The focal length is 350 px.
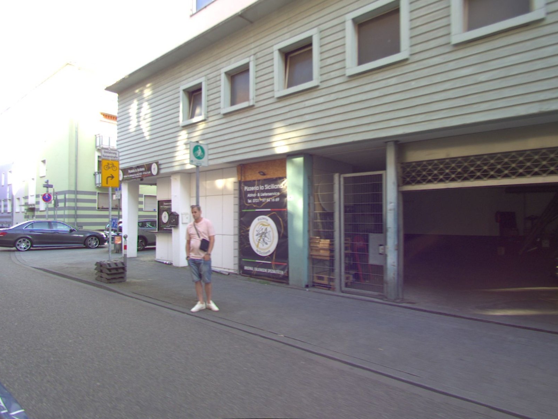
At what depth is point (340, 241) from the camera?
747 cm

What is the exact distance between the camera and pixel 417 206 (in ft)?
54.9

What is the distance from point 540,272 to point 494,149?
20.2ft

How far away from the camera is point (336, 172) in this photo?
7568 millimetres

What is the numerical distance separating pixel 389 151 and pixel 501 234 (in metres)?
9.95

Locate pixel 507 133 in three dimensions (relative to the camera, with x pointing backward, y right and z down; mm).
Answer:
(-5904, 3774, -1224)

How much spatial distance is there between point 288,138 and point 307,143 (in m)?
0.53

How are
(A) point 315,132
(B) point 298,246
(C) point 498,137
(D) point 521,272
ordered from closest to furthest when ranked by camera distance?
(C) point 498,137, (A) point 315,132, (B) point 298,246, (D) point 521,272

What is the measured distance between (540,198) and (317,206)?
12.5 m

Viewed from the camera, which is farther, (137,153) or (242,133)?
(137,153)

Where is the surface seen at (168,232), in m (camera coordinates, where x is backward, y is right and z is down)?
(-11.94, -3.82, 0.76)

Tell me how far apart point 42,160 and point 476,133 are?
31.4m

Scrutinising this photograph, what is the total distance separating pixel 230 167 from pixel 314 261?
375 centimetres

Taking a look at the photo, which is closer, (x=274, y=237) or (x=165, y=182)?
(x=274, y=237)

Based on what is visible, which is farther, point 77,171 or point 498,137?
point 77,171

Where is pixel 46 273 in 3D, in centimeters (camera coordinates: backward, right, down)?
(-940, -644, 173)

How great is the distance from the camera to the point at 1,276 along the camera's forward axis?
8649 millimetres

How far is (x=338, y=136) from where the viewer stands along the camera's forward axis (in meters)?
7.07

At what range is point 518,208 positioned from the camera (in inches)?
597

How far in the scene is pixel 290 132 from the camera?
7854mm

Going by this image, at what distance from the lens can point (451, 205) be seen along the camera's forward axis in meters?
15.8

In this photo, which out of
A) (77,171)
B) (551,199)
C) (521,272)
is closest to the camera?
(521,272)

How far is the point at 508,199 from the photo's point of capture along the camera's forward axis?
596 inches
